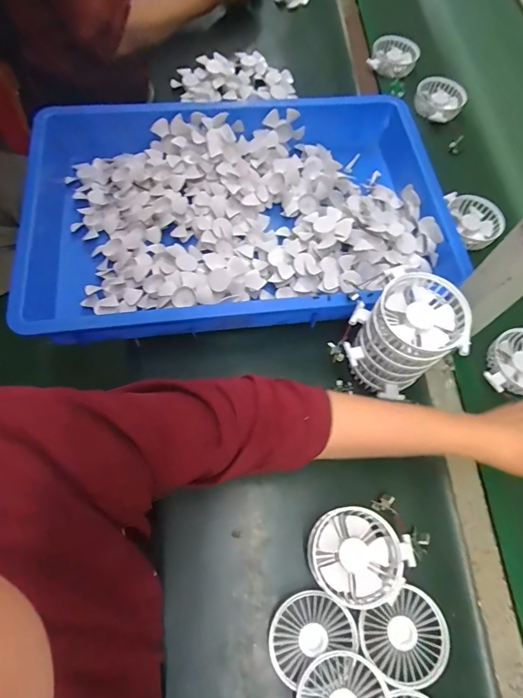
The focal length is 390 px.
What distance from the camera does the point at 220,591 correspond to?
0.41 m

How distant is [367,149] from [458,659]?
27.76 inches

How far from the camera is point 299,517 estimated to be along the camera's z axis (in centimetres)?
45.2

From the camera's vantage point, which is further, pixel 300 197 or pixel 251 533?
pixel 300 197

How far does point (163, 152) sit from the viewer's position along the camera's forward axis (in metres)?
0.61

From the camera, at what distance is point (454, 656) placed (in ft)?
1.30

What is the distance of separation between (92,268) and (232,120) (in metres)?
0.32

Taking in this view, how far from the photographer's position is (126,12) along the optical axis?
0.68m

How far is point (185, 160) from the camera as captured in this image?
1.965 ft

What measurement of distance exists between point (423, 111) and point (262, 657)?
871 millimetres

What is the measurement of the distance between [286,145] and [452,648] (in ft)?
2.33

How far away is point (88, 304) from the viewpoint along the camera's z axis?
1.724 feet

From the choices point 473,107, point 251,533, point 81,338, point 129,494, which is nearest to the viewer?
point 129,494

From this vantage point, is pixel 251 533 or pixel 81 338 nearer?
pixel 251 533

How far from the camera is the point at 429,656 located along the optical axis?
0.40m

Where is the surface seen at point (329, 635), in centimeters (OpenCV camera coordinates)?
(7.0, 29.4, 40.0)

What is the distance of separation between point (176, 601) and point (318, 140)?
685mm

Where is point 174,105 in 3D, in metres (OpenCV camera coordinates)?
(-0.133, -0.372, 0.607)

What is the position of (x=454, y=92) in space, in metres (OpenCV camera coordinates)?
(0.356, -0.474, 0.736)

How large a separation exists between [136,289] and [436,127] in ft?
2.04

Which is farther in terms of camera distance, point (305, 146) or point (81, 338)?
point (305, 146)

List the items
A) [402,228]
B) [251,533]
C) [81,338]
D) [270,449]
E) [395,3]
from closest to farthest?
[270,449], [251,533], [81,338], [402,228], [395,3]

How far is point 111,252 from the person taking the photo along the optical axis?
554 millimetres
